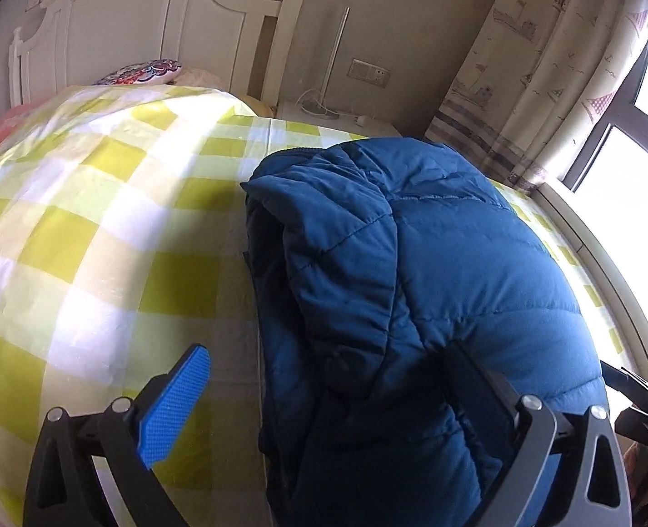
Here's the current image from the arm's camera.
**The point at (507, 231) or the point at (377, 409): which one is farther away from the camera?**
The point at (507, 231)

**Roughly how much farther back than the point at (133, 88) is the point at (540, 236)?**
Approximately 15.6 cm

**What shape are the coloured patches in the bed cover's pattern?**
They are squares and rectangles arranged in a checked grid.

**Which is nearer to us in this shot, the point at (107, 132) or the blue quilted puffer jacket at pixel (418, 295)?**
The blue quilted puffer jacket at pixel (418, 295)

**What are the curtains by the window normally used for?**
Blocking light and giving privacy

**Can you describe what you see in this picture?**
A dark blue quilted jacket lies folded on a bed with a yellow-and-white checked cover, with gripper jaws in the foreground and a curtained window on the right.

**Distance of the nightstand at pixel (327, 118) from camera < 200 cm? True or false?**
True

